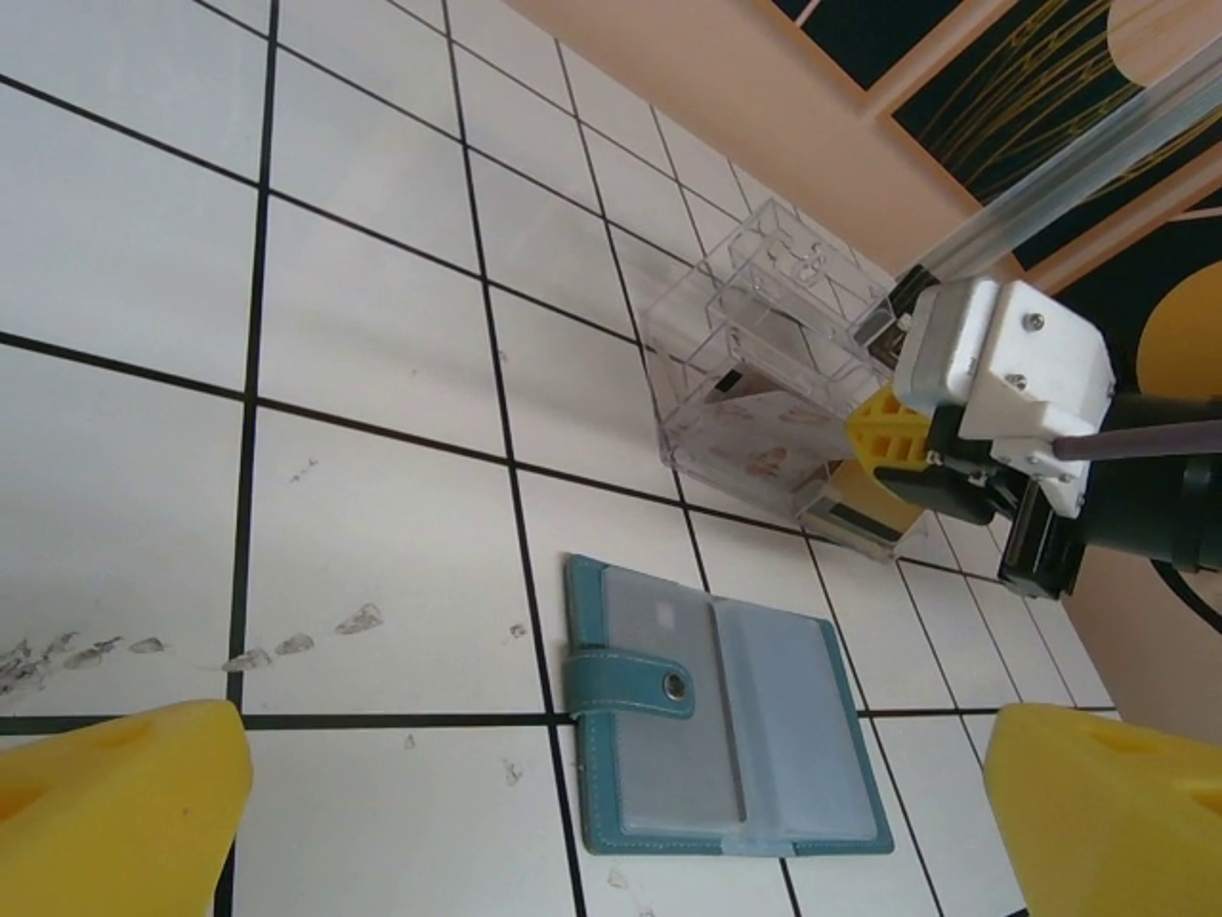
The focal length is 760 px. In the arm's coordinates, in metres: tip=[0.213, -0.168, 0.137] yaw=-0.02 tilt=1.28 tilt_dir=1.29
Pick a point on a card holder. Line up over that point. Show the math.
Card holder: at (718, 734)
Where the gripper would land: (240, 907)
Gap right in the picture ≈ 0.150 m
Gap up in the picture ≈ 0.074 m
Picture right, in the arm's axes = (cos(yaw), sin(yaw)) = (cos(-0.02), sin(-0.02)) = (1.000, -0.020)
Picture up, in the arm's axes = (-sin(yaw), cos(yaw)) = (0.020, 1.000)
Move = gap right * picture right + gap up * picture up = 0.150 * (1.000, -0.020) + 0.074 * (0.020, 1.000) = (0.151, 0.071) m
New position = tip + move = (0.213, -0.168) + (0.151, 0.071) = (0.364, -0.097) m
Distance to move = sqrt(0.151^2 + 0.071^2) = 0.167 m
Lined up to begin with (within 0.02 m)? 0.167 >= 0.02, so no
